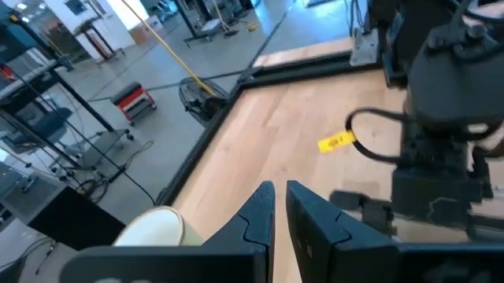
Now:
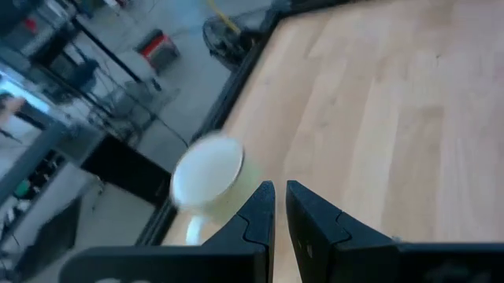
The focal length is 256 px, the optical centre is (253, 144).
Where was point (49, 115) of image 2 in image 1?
[6, 163]
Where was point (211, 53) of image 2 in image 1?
[186, 108]
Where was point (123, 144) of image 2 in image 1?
[84, 197]
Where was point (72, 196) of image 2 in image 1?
[14, 257]
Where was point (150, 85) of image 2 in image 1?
[123, 136]
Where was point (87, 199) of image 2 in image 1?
[31, 261]
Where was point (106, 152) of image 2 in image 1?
[62, 208]
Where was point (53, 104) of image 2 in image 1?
[13, 152]
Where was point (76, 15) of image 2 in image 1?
[55, 67]
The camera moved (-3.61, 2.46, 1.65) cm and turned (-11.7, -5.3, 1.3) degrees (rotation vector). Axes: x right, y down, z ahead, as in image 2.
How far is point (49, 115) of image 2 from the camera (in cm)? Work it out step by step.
In image 1: (6, 163)
Lens distortion: small
Without the rotation = (6, 163) rotated by (11.7, 5.3, -1.3) degrees = (47, 116)
Disparity in x = 47 - 49 = -2 px, too small to triangulate
Depth by eye ≈ 269.5 cm
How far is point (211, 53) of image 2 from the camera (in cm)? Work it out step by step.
In image 1: (186, 108)
Lens distortion: small
Without the rotation = (186, 108) rotated by (11.7, 5.3, -1.3) degrees = (207, 55)
Disparity in x = 207 - 211 = -4 px, too small to triangulate
Depth by eye ≈ 208.2 cm
